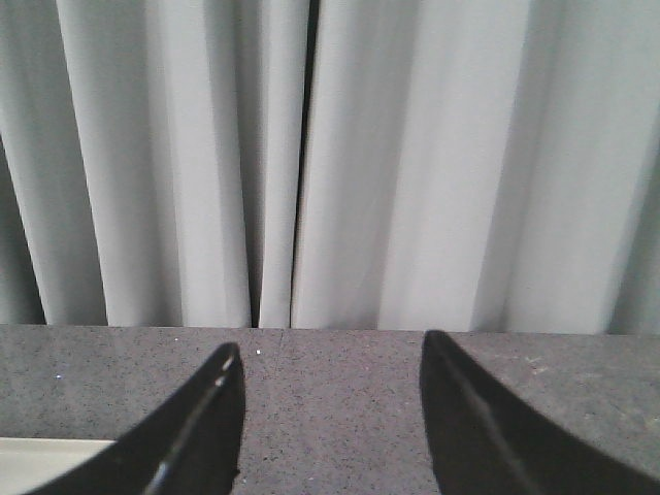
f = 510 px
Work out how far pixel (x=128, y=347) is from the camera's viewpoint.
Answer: 62.8 centimeters
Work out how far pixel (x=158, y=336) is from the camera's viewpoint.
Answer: 64.7 centimeters
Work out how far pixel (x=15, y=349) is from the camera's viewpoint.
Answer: 62.0 centimeters
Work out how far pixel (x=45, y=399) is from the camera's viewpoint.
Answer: 54.3 centimeters
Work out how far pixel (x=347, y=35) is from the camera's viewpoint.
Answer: 52.4 centimeters
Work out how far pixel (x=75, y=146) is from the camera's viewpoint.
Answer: 60.6 centimeters
